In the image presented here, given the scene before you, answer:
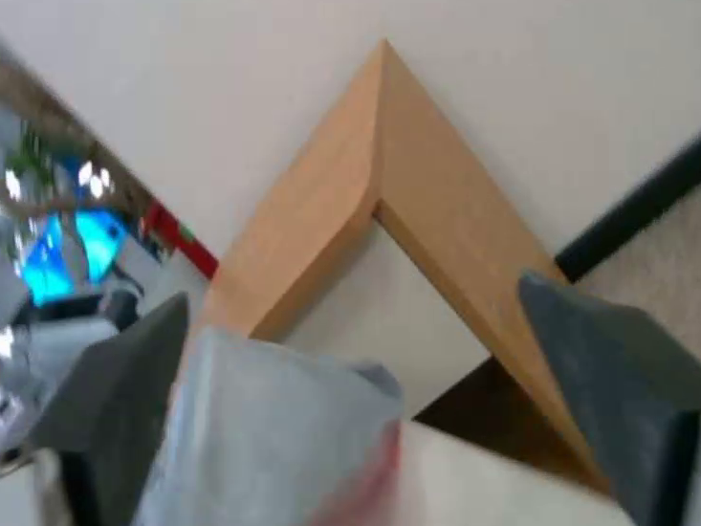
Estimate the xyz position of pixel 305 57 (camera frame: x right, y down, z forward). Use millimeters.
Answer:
(-64, -219, 659)

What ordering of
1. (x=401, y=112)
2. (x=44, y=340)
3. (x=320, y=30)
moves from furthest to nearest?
1. (x=44, y=340)
2. (x=320, y=30)
3. (x=401, y=112)

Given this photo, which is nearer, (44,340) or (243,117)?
(243,117)

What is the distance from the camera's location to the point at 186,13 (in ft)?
2.107

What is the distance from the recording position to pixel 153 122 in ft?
2.361

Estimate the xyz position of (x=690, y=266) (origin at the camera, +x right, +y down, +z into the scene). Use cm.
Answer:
(46.1, 0.3, 66.2)

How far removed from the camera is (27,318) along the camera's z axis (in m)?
1.870

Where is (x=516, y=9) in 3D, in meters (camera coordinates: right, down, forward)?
(0.215, -0.248, 0.616)

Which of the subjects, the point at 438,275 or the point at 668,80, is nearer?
the point at 438,275

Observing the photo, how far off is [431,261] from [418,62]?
0.338 m

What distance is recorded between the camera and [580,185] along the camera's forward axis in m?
0.724

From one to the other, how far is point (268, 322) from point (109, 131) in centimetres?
49.1

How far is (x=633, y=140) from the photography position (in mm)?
688

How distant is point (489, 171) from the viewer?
720 millimetres

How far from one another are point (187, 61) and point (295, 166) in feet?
0.652

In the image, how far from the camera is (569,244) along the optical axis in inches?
30.37

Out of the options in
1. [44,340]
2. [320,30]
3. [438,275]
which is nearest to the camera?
[438,275]

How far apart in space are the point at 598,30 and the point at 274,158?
0.465 meters

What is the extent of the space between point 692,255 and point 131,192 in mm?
1203

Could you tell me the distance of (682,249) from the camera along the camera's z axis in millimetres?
684

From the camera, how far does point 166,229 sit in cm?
98.3

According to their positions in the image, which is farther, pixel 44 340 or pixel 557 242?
pixel 44 340

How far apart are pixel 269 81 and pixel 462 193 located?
315 millimetres
